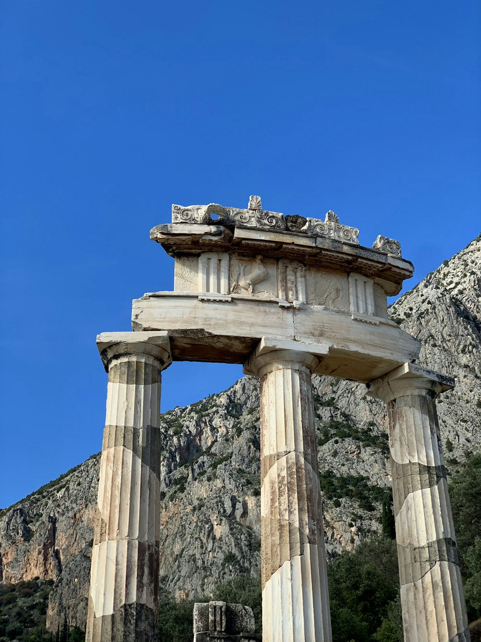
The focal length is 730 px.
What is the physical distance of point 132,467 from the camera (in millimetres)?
14133

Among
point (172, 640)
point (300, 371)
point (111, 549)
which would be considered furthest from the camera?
point (172, 640)

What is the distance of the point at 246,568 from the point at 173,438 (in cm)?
2135

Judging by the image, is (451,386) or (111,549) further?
(451,386)

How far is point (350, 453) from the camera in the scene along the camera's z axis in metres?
65.2

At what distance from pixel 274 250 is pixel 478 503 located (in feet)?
99.1

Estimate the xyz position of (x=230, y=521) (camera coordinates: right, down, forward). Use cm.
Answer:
(-93, 1810, 6569)

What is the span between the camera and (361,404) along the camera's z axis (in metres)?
69.7

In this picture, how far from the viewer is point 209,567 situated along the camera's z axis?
62.6 metres

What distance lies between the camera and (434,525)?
15797 mm

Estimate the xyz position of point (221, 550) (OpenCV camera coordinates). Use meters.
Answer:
(-1.66, 19.98, 63.53)

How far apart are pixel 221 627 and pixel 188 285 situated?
9.16 metres

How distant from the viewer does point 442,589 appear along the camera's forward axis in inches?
597

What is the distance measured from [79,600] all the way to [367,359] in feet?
208

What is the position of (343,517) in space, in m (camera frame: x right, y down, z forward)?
(8.61, 16.45, 61.03)

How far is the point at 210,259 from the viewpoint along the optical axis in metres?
16.7

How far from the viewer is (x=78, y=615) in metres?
69.1

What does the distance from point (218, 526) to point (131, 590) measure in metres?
54.8

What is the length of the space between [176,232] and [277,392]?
13.8ft

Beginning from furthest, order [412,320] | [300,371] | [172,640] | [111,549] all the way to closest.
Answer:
[412,320] → [172,640] → [300,371] → [111,549]

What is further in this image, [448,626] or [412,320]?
[412,320]

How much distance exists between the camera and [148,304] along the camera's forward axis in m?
15.7

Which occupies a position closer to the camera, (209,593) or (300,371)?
(300,371)
